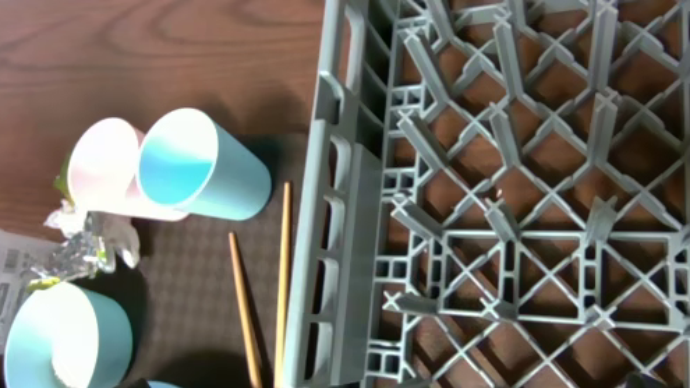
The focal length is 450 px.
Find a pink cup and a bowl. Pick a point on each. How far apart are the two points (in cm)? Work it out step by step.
Pink cup: pixel (105, 159), depth ~ 37.4 cm
Bowl: pixel (70, 328), depth ~ 43.2 cm
Offset in the image plane ~ 16.7 cm
Depth offset = 43.2 - 37.4 = 5.8 cm
Straight-line distance = sqrt(offset in the image plane**2 + depth offset**2) = sqrt(16.7**2 + 5.8**2) = 17.7 cm
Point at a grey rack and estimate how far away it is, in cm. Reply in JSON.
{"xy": [356, 383], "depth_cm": 31.5}
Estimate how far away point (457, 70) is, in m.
0.346
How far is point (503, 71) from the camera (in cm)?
29.0
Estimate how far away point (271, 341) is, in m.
0.362
